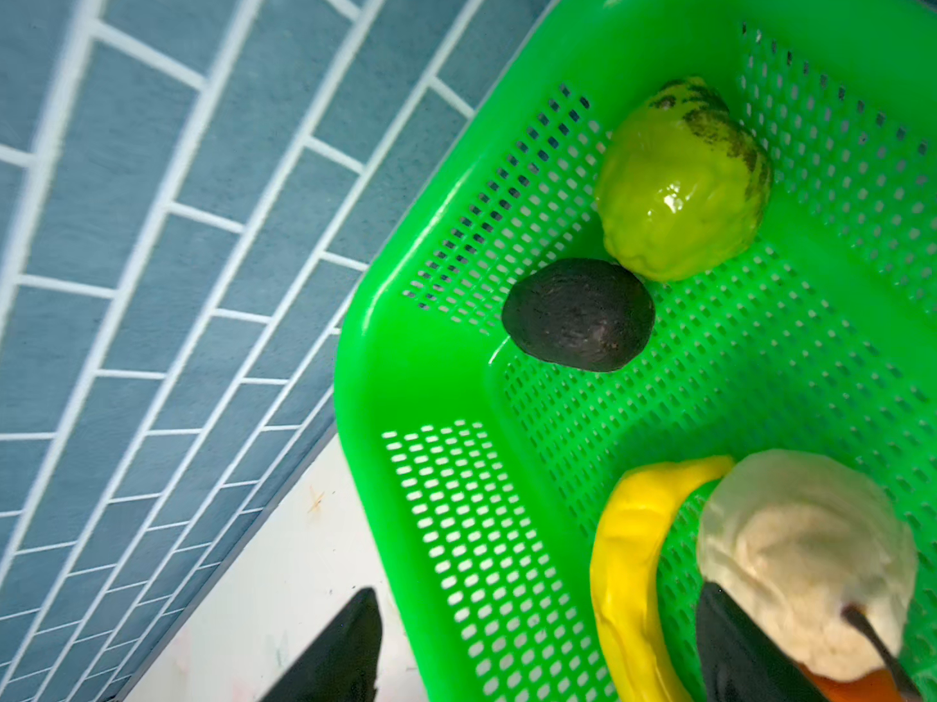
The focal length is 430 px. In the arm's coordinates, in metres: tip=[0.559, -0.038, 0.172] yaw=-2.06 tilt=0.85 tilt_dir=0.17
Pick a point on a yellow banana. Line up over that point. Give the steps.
Yellow banana: pixel (651, 492)
Where the gripper would land: (701, 508)
Gap right in the picture ~ -0.015 m
Gap up in the picture ~ 0.009 m
Picture right, in the arm's axes = (cos(yaw), sin(yaw)) = (cos(-2.06), sin(-2.06)) = (-0.470, -0.883)
Picture up, in the arm's axes = (-sin(yaw), cos(yaw)) = (0.883, -0.470)
Move = gap right * picture right + gap up * picture up = -0.015 * (-0.470, -0.883) + 0.009 * (0.883, -0.470) = (0.015, 0.009) m
New position = tip + move = (0.559, -0.038) + (0.015, 0.009) = (0.574, -0.029) m
Distance to move = sqrt(0.015**2 + 0.009**2) = 0.017 m
Lined up already (within 0.02 m)? 0.017 < 0.02, so yes
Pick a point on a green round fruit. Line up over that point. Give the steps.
Green round fruit: pixel (685, 179)
Where the gripper would land: (701, 508)
Gap right in the picture ~ 0.021 m (as if seen from straight overhead; perspective puts the point's pixel left of the landing spot)
Gap up in the picture ~ 0.127 m
Picture right, in the arm's axes = (cos(yaw), sin(yaw)) = (cos(-2.06), sin(-2.06)) = (-0.470, -0.883)
Picture up, in the arm's axes = (-sin(yaw), cos(yaw)) = (0.883, -0.470)
Move = gap right * picture right + gap up * picture up = 0.021 * (-0.470, -0.883) + 0.127 * (0.883, -0.470) = (0.102, -0.078) m
New position = tip + move = (0.559, -0.038) + (0.102, -0.078) = (0.661, -0.116) m
Distance to move = sqrt(0.102**2 + (-0.078)**2) = 0.128 m
Lined up already (within 0.02 m)? 0.128 >= 0.02, so no
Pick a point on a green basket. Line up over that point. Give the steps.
Green basket: pixel (912, 337)
Where the gripper would land: (701, 508)
Gap right in the picture ~ 0.090 m
Gap up in the picture ~ 0.071 m
Picture right, in the arm's axes = (cos(yaw), sin(yaw)) = (cos(-2.06), sin(-2.06)) = (-0.470, -0.883)
Picture up, in the arm's axes = (-sin(yaw), cos(yaw)) = (0.883, -0.470)
Move = gap right * picture right + gap up * picture up = 0.090 * (-0.470, -0.883) + 0.071 * (0.883, -0.470) = (0.020, -0.113) m
New position = tip + move = (0.559, -0.038) + (0.020, -0.113) = (0.579, -0.151) m
Distance to move = sqrt(0.020**2 + (-0.113)**2) = 0.115 m
Lined up already (within 0.02 m)? 0.115 >= 0.02, so no
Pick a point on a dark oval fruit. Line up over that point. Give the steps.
Dark oval fruit: pixel (578, 311)
Where the gripper would land: (701, 508)
Gap right in the picture ~ -0.036 m
Gap up in the picture ~ 0.089 m
Picture right, in the arm's axes = (cos(yaw), sin(yaw)) = (cos(-2.06), sin(-2.06)) = (-0.470, -0.883)
Picture up, in the arm's axes = (-sin(yaw), cos(yaw)) = (0.883, -0.470)
Move = gap right * picture right + gap up * picture up = -0.036 * (-0.470, -0.883) + 0.089 * (0.883, -0.470) = (0.096, -0.010) m
New position = tip + move = (0.559, -0.038) + (0.096, -0.010) = (0.655, -0.048) m
Distance to move = sqrt(0.096**2 + (-0.010)**2) = 0.097 m
Lined up already (within 0.02 m)? 0.097 >= 0.02, so no
